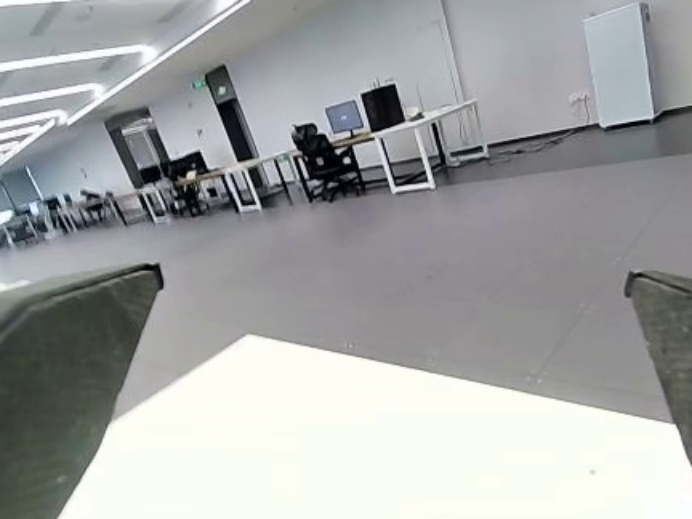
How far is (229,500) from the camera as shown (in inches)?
18.93

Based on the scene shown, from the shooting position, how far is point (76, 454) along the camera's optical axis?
3.05 inches

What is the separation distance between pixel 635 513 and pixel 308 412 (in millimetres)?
351

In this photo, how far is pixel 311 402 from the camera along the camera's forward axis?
589 mm

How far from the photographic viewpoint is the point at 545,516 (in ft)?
1.112

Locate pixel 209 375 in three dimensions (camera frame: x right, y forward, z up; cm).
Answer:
(-20.3, 76.4, -17.4)

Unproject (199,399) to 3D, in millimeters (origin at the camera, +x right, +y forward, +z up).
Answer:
(-198, 699, -192)

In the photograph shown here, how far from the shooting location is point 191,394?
71.9 centimetres

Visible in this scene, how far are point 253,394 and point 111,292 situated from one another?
601 millimetres

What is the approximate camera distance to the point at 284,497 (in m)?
0.456

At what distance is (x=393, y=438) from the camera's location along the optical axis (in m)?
0.476

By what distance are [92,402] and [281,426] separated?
0.513 metres

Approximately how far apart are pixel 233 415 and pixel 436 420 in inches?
10.77

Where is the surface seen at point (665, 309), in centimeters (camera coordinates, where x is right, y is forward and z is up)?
(5.4, 7.7, -0.9)

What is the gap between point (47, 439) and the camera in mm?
71

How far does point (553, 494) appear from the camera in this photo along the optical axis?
1.156ft
